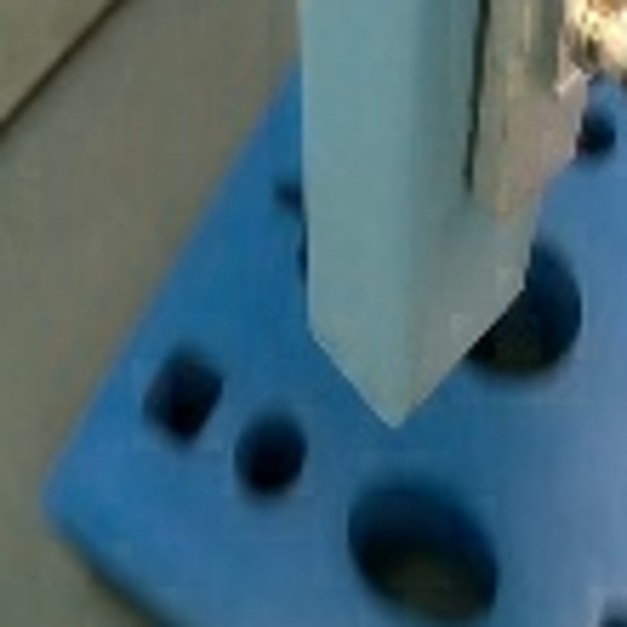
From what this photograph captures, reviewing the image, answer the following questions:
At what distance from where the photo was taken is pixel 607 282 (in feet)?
0.901

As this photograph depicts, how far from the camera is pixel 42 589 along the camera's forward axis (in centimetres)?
32.0

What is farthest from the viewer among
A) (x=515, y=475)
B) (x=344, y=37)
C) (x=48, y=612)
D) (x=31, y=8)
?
(x=31, y=8)

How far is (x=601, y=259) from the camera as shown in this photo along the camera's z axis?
0.279m

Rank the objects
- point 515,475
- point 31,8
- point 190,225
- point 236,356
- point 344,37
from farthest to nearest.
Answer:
point 31,8, point 190,225, point 236,356, point 515,475, point 344,37

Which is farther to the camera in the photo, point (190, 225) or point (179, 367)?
point (190, 225)

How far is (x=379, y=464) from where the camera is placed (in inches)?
10.37

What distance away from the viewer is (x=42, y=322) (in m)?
0.366

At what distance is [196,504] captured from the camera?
268 millimetres

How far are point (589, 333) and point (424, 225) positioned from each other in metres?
0.142

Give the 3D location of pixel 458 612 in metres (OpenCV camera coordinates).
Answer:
(0.048, 0.073, 0.290)

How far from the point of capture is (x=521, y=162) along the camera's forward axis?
13.4cm

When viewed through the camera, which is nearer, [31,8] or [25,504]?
[25,504]

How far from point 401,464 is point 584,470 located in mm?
53

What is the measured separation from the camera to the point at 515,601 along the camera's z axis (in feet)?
0.791

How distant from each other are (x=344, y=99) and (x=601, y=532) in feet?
0.487

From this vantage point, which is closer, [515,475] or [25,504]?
[515,475]

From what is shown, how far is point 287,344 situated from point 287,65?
148 mm

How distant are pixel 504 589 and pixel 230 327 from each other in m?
0.107

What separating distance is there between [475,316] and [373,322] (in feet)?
0.074

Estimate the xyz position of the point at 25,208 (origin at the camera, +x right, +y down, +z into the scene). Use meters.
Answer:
(-0.122, -0.034, 0.391)

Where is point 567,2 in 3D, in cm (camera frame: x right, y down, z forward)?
(3.4, -3.1, 11.6)

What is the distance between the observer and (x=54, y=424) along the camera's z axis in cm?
34.6
